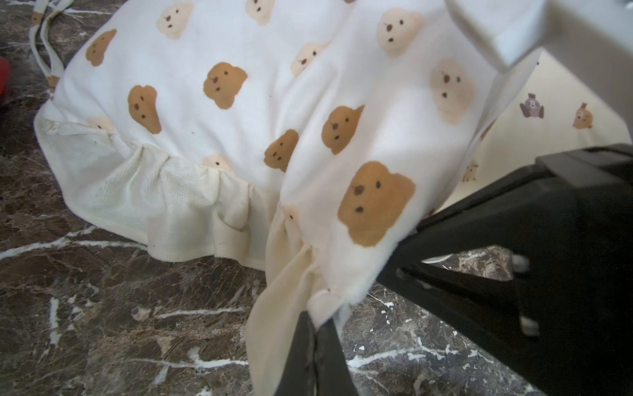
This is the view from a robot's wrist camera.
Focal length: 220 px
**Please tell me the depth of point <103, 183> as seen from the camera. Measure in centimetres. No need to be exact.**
About 22 cm.

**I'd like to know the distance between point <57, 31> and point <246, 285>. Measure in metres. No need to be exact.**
The distance is about 0.44 m.

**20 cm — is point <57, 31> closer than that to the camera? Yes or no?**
no

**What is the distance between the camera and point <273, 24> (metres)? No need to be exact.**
I'd say 0.18 m.

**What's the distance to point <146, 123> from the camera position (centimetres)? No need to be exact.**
Point <146, 123> sits about 21 cm away.

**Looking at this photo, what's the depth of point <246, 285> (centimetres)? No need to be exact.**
It's about 24 cm away.

